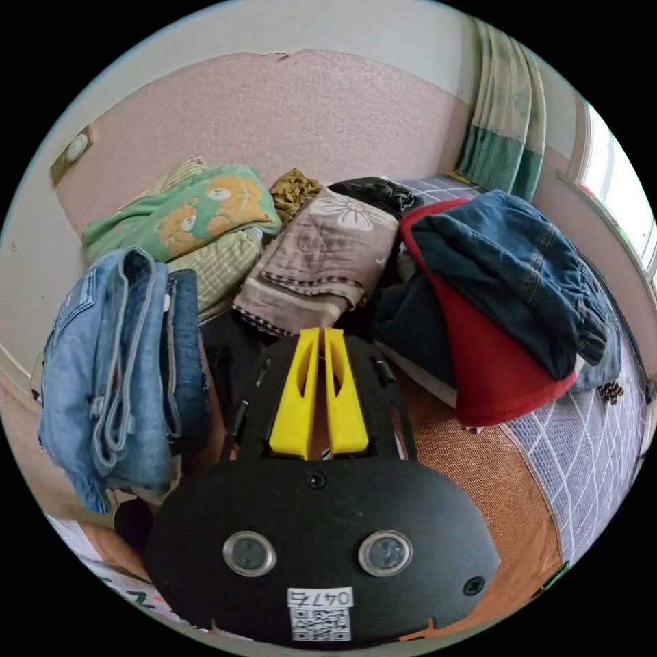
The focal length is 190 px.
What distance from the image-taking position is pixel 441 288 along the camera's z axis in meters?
0.225
